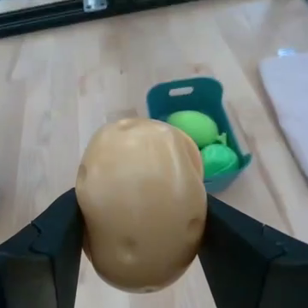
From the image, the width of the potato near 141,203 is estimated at 4 cm.
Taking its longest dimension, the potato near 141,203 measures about 6 cm.
